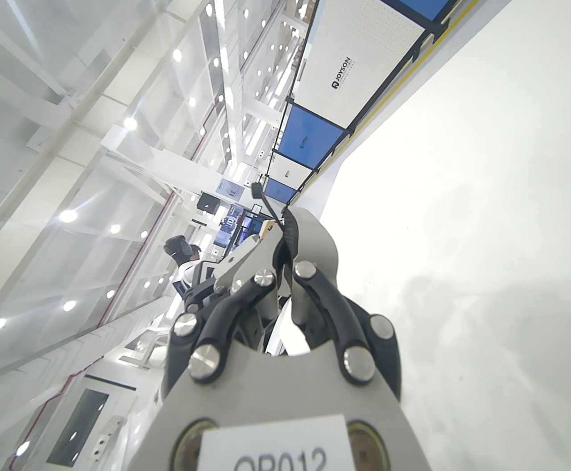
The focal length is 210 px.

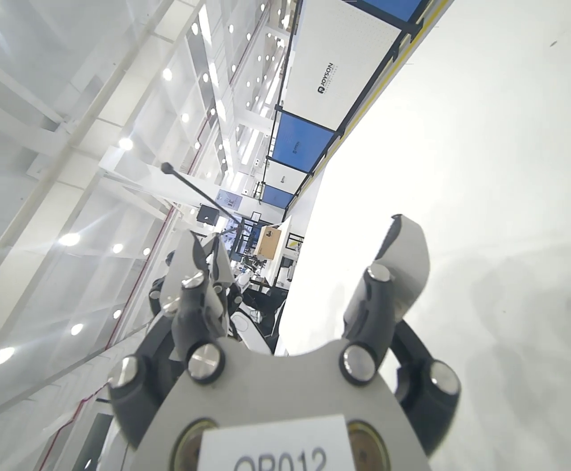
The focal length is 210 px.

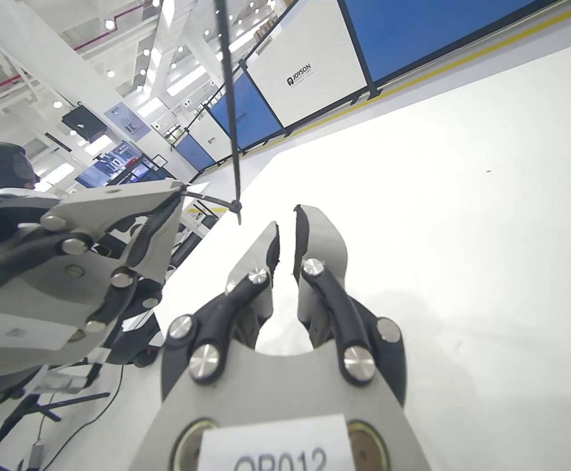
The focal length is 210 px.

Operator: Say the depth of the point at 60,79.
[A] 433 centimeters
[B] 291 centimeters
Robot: B
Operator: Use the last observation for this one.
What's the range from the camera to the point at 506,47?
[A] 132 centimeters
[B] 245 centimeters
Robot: A
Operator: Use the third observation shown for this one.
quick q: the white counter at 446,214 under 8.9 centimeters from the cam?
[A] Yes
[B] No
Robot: B
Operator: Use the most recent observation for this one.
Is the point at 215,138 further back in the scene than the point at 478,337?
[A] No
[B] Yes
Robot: B
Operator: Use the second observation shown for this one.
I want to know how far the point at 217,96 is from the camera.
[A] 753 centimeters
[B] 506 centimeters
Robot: B
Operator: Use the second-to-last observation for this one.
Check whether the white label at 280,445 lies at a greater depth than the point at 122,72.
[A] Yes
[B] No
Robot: B
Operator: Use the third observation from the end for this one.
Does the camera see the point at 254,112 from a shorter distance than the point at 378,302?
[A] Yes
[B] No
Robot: B
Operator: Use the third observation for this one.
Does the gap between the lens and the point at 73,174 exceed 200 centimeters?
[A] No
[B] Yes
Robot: B
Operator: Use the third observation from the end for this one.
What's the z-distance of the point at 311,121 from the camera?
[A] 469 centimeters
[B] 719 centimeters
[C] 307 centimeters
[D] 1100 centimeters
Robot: C
